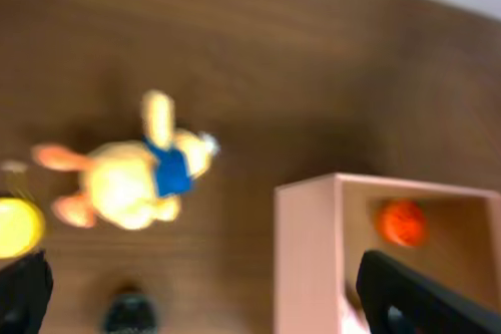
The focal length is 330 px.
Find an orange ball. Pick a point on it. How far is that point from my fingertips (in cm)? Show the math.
Where the fingertips would meet: pixel (203, 269), depth ~ 9.5 cm
Orange ball: pixel (402, 220), depth ~ 37.6 cm
Forward = object depth - fingertip depth = 37.6 - 9.5 = 28.1 cm
Right of the fingertips ~ 22.8 cm
Down from the fingertips ~ 4.3 cm
Distance = sqrt(forward**2 + right**2 + down**2) = sqrt(28.1**2 + 22.8**2 + 4.3**2) = 36.4 cm
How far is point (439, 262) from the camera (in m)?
0.36
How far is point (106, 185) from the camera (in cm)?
26.4
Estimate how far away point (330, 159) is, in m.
0.39
